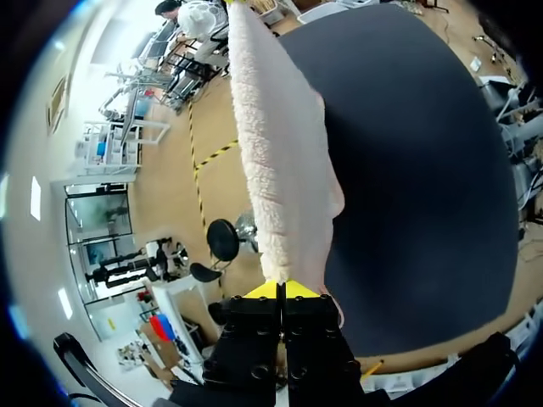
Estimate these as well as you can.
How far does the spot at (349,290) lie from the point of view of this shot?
40.9 centimetres

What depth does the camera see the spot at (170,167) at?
205.5 centimetres

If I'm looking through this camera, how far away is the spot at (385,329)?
35.3 centimetres

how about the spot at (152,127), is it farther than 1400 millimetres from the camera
Yes

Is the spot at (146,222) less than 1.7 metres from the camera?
No

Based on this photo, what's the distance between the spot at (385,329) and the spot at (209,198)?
171.1 centimetres

